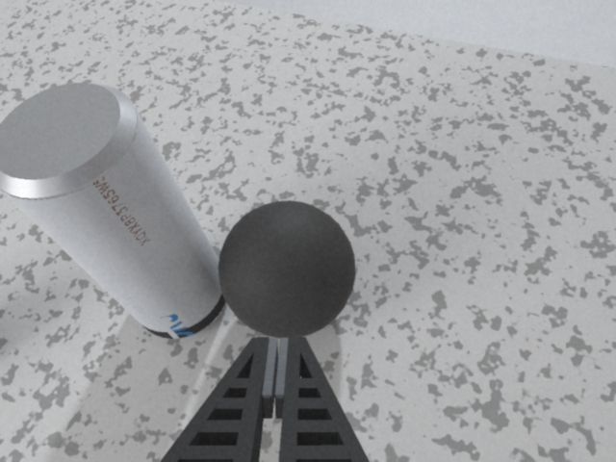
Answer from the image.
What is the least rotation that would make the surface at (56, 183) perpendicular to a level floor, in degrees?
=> 45
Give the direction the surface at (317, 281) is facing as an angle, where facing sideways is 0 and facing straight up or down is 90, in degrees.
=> 40
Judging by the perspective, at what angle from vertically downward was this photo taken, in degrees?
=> 33
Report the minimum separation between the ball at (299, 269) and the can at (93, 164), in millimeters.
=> 4
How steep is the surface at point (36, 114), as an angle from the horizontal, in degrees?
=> 0
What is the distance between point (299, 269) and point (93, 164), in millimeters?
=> 92
